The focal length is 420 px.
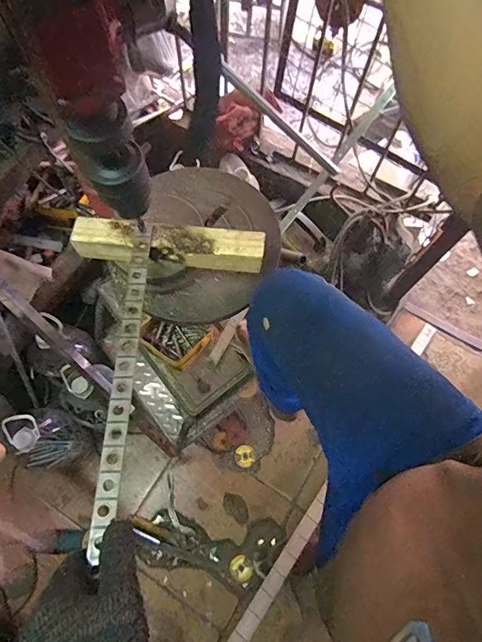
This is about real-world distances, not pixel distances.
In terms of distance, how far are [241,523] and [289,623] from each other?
28.6 centimetres

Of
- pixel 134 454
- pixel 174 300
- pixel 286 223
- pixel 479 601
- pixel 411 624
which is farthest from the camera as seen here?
pixel 134 454

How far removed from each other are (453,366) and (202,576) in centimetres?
105.4

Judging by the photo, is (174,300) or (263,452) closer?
(174,300)

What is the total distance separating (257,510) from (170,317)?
93.2 cm

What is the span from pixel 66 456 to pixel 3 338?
0.393m

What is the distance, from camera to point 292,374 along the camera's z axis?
1.875 ft

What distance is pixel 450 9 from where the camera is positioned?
9.76 inches

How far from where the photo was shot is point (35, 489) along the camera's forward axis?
1.281m

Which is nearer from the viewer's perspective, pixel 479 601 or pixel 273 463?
pixel 479 601

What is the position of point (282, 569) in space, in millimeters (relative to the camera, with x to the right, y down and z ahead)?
(99, 600, 1004)

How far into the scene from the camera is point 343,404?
544mm

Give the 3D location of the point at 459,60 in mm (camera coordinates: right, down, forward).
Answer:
(133, -159, 259)

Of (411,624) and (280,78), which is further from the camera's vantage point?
(280,78)

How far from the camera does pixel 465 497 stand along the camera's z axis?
0.279 m

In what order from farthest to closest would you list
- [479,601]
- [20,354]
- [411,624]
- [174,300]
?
1. [20,354]
2. [174,300]
3. [411,624]
4. [479,601]

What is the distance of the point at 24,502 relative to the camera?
1238mm

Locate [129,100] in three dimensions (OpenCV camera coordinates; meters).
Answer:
(-0.251, -0.499, 0.950)

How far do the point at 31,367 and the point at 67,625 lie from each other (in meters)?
0.899

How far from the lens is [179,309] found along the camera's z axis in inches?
22.29

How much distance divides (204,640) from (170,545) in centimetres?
25.0

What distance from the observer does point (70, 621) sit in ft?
0.882

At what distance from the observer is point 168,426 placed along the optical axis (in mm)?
1126
